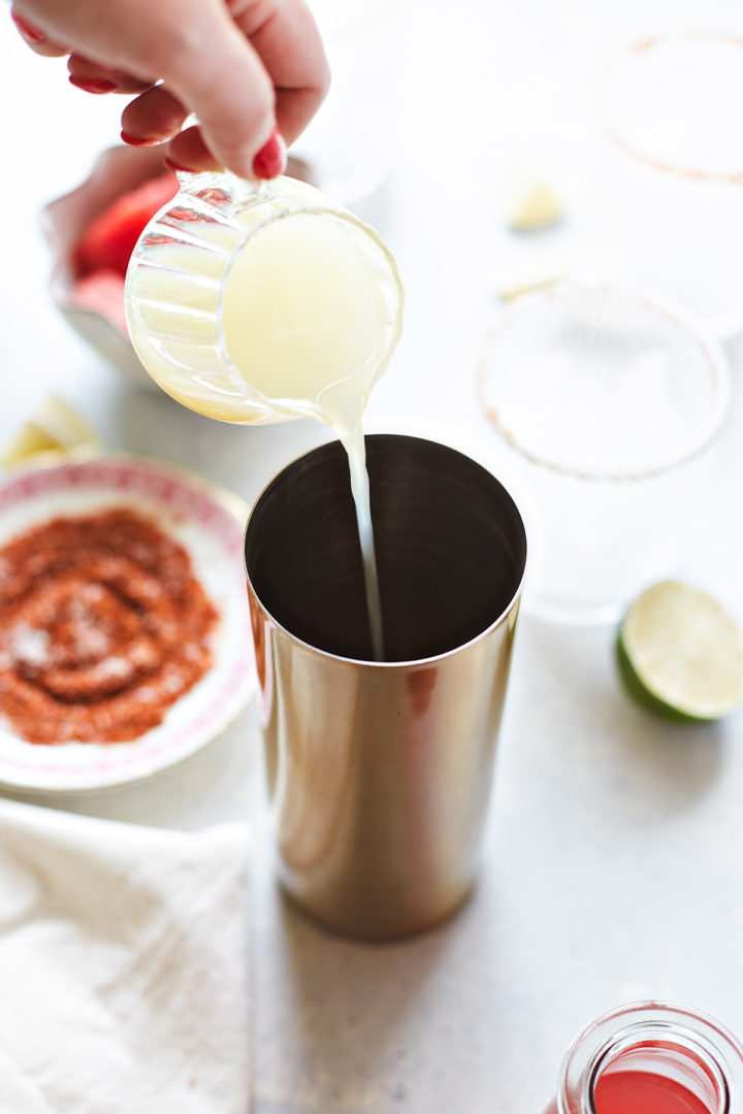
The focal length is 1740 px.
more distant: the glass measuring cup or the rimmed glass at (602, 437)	the rimmed glass
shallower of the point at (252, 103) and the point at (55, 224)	the point at (252, 103)
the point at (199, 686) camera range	24.1 inches
